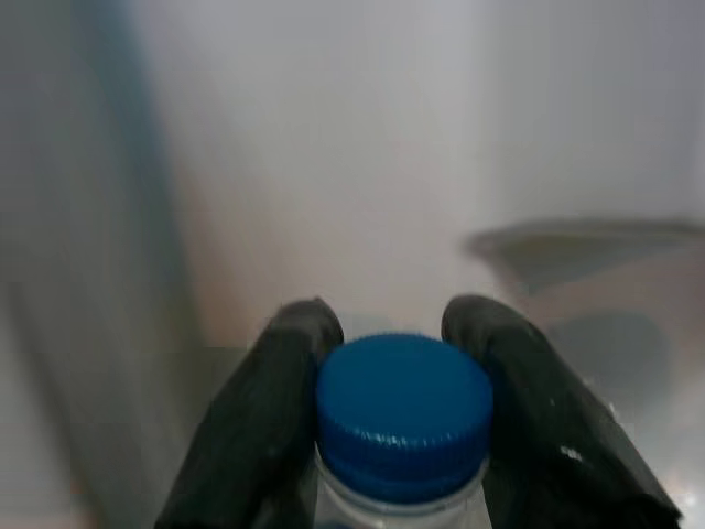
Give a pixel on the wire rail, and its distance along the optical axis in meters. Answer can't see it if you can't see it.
can't see it
how far away is the blue cap from the camera in this shot
Use meters. Answer can't see it if you can't see it.
Roughly 0.066 m
If I drew a straight line from the spot at (530, 336) to the spot at (326, 358), how long would it be in meters?
Roughly 0.033 m
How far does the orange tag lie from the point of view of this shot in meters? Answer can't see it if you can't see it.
can't see it
Give me the depth of the spot at (273, 360). Use meters.
Roughly 0.069 m
